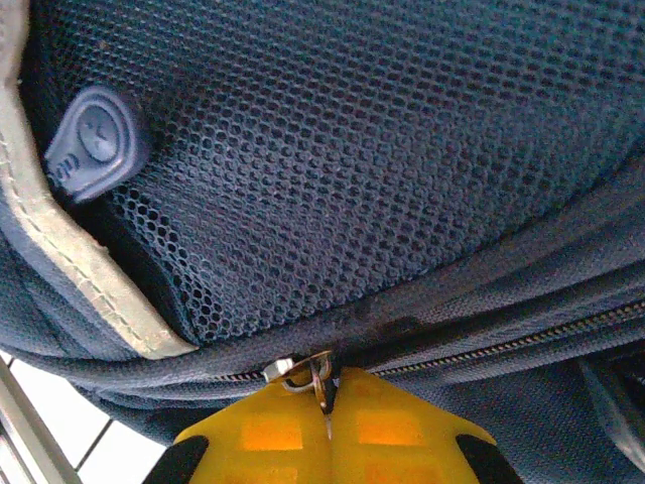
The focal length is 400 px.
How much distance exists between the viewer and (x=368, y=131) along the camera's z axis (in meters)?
0.072

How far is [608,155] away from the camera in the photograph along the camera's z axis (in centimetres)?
6.7

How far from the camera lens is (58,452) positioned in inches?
11.37

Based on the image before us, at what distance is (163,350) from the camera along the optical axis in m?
0.087

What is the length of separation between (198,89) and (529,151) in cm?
6.2

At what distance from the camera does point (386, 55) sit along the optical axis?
0.069 metres

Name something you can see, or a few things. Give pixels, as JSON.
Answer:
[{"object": "mesh panel", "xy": [353, 151]}]

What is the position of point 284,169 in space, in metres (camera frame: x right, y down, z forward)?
(-0.007, -0.014, 0.074)

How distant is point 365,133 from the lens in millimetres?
72

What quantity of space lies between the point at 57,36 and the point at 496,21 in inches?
3.27

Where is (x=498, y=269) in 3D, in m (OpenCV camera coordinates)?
(0.032, 0.004, 0.073)

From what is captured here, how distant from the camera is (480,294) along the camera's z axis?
0.077 meters

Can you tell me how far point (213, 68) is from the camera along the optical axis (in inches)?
2.90

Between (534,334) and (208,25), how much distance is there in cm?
8.9

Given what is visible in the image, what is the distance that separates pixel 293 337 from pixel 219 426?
0.069 ft
